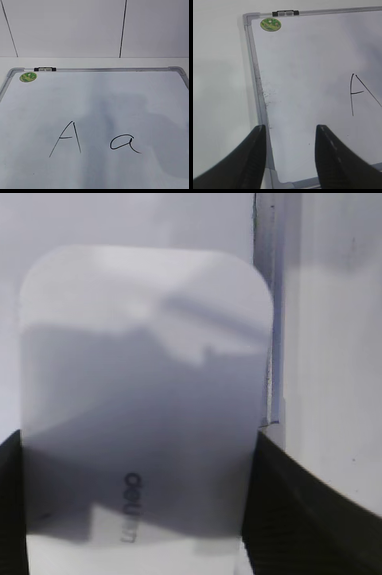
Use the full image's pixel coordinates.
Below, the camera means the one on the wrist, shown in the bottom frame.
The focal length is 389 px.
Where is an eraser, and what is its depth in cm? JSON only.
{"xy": [142, 392], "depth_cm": 9.9}
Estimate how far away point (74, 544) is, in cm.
11.2
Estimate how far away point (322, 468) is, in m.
0.25
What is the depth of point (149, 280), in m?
0.09
